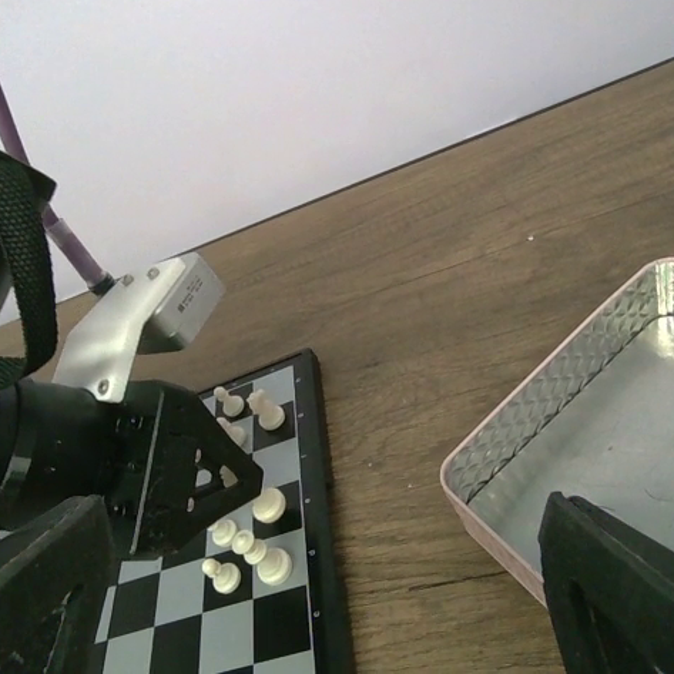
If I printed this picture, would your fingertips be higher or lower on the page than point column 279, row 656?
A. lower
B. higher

B.

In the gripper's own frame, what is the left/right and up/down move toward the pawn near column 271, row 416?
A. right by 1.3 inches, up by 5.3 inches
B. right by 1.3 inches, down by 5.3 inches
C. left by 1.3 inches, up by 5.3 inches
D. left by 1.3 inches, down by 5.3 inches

D.

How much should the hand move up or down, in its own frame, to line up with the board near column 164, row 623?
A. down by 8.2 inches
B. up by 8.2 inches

A.

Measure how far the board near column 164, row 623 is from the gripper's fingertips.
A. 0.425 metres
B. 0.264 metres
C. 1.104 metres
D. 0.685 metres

B.

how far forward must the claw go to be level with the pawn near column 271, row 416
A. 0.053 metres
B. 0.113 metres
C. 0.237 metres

C.

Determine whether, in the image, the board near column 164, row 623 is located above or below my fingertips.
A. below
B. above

A.

